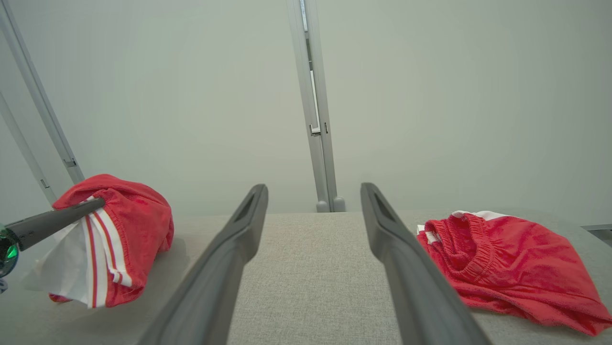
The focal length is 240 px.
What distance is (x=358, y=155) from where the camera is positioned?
0.713 meters

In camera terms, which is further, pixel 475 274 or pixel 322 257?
pixel 322 257

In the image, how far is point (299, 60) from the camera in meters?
0.641

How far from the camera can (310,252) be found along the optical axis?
1.163 feet

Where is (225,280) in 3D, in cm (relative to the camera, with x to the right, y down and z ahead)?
(-2.3, 3.0, 6.6)

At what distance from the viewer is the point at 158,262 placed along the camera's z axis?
38.5 cm

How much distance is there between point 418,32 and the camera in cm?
58.0

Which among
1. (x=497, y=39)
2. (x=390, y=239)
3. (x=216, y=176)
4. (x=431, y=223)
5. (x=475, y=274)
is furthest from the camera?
(x=216, y=176)

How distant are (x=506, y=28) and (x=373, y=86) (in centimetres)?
33.2

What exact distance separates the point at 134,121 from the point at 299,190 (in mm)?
604

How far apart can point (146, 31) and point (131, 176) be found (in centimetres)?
50.0

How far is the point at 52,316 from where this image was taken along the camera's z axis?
0.308 meters

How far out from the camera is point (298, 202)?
0.792m

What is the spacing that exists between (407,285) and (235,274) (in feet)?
0.164

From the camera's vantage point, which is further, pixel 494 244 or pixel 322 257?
pixel 322 257

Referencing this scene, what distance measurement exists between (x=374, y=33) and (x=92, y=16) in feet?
2.745

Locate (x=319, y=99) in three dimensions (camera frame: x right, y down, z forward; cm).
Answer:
(3.7, -20.4, 67.6)

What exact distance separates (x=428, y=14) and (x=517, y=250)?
0.569 meters

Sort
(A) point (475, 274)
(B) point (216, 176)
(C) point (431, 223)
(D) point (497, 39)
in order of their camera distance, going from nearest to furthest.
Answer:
(A) point (475, 274)
(C) point (431, 223)
(D) point (497, 39)
(B) point (216, 176)

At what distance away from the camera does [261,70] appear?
664mm

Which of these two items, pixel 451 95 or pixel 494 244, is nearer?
pixel 494 244

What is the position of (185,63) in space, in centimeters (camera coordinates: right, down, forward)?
(-35.9, -31.7, 68.9)

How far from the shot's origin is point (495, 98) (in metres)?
0.600
